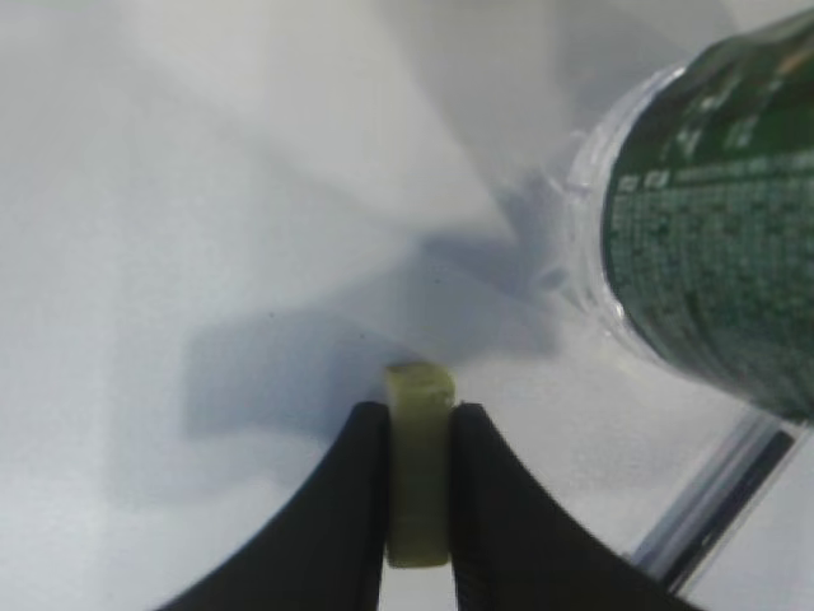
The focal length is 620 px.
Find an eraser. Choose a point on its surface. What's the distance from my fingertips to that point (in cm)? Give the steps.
Where the fingertips would meet: pixel (419, 450), depth ~ 12.0 cm
Eraser: pixel (420, 477), depth ~ 11.0 cm
Ahead = object depth - fingertip depth = 11.0 - 12.0 = -1.0 cm
Right of the fingertips ~ 0.0 cm
Down from the fingertips ~ 0.2 cm
Distance = sqrt(ahead**2 + right**2 + down**2) = sqrt((-1.0)**2 + 0.0**2 + 0.2**2) = 1.0 cm
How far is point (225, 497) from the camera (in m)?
0.128
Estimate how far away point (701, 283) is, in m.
0.076
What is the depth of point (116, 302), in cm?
12.1
